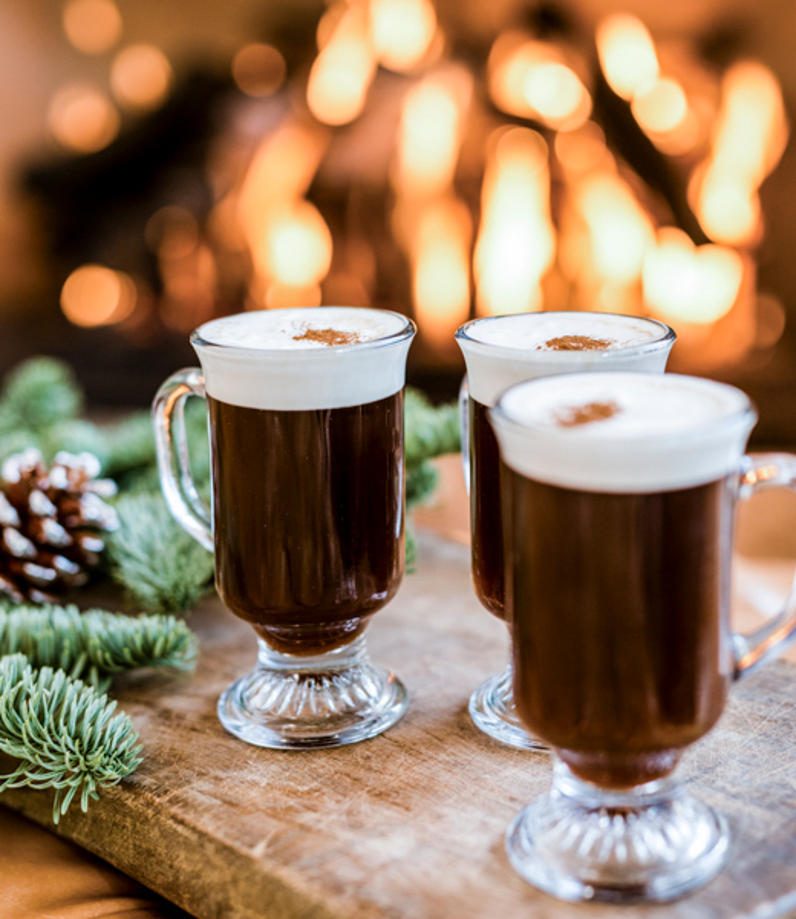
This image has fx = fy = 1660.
<question>Can you tell me whether the dark brown coffee at x=619, y=624 or the hot cocoa drink at x=300, y=509 is closer to the camera?</question>
<answer>Closer: the dark brown coffee</answer>
<question>Can you tell me whether the glass rim at x=632, y=438 or point x=328, y=454 is closer to the camera?</question>
<answer>Closer: the glass rim at x=632, y=438</answer>
<question>What depth does the camera see the ribbed glass foot at x=617, y=841 at? Measure in centimetres. Round it.</question>
<answer>Close to 51 cm.</answer>
